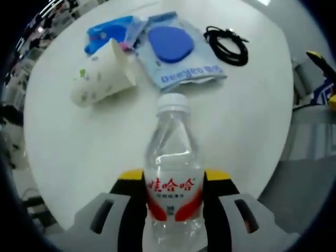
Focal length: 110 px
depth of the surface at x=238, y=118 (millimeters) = 143
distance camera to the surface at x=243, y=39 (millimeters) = 169
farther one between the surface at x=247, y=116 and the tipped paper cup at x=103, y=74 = surface at x=247, y=116
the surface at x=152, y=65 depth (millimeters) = 143
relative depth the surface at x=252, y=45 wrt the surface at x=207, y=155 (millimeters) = 60
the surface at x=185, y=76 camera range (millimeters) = 132
